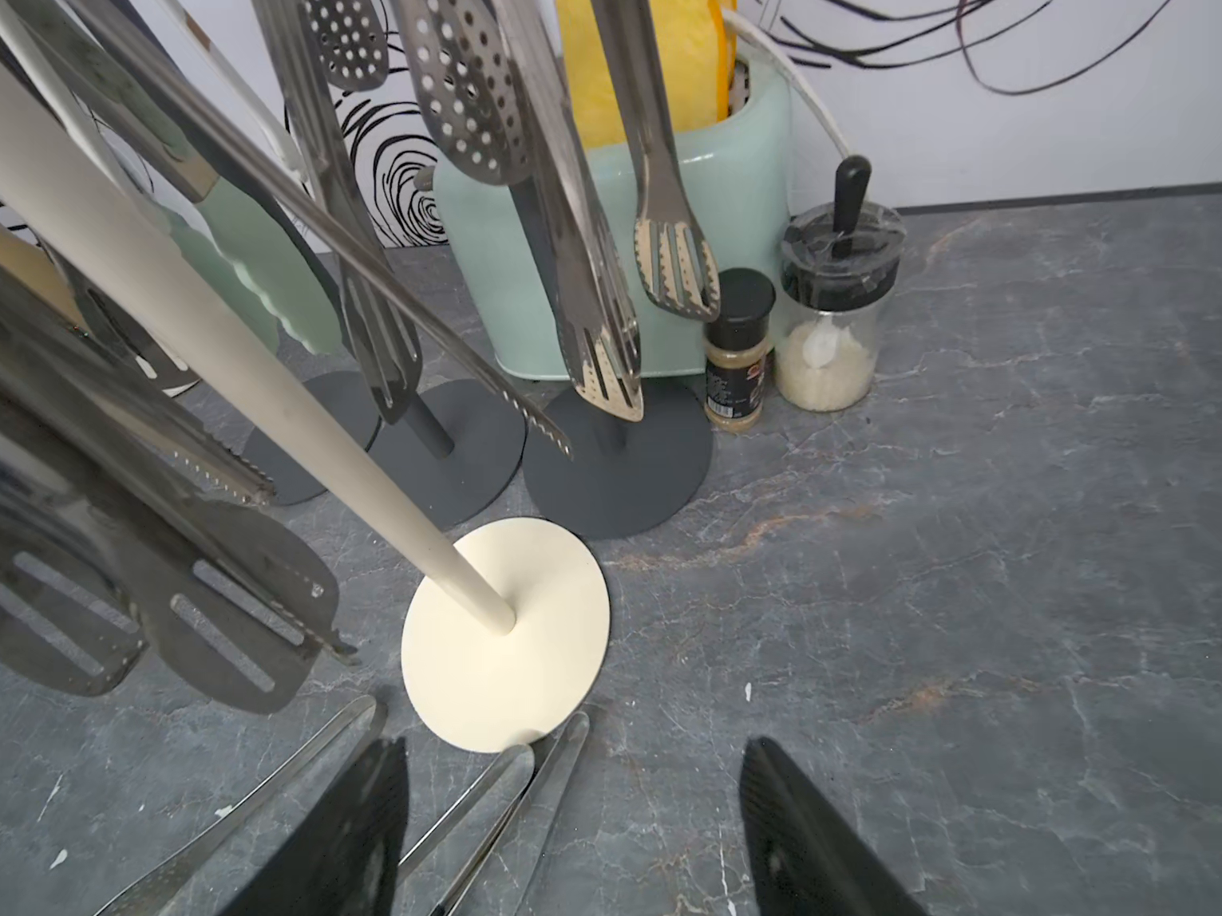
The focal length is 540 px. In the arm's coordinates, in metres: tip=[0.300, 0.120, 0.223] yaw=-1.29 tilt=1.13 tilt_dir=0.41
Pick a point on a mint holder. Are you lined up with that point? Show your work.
Mint holder: pixel (736, 188)
Going straight down, the gripper lands at: (692, 850)
Offset right in the image ≈ 0.070 m
Offset up in the image ≈ 0.271 m
Image right, in the arm's axes = (cos(yaw), sin(yaw)) = (cos(-1.29), sin(-1.29)) = (0.277, -0.961)
Image up, in the arm's axes = (-sin(yaw), cos(yaw)) = (0.961, 0.277)
Move = offset right × image right + offset up × image up = 0.070 × (0.277, -0.961) + 0.271 × (0.961, 0.277) = (0.280, 0.008) m
New position = tip + move = (0.300, 0.120) + (0.280, 0.008) = (0.580, 0.128) m
Length of the move = √(0.280² + 0.008²) = 0.280 m
Lined up (within 0.02 m)? 0.280 ≥ 0.02, so no
